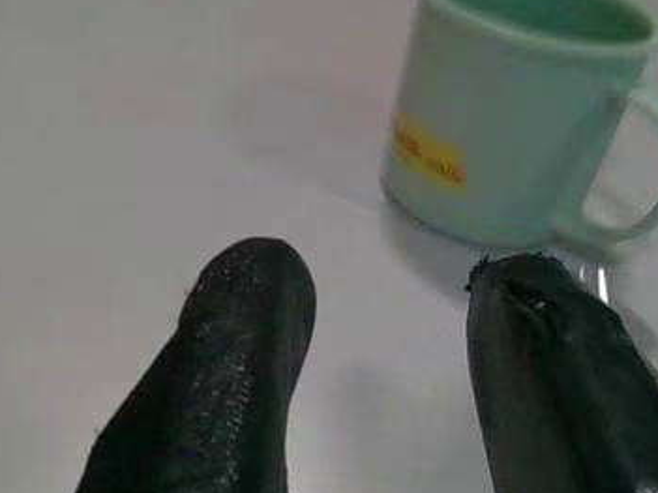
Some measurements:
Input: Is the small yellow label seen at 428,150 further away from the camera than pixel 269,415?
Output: yes
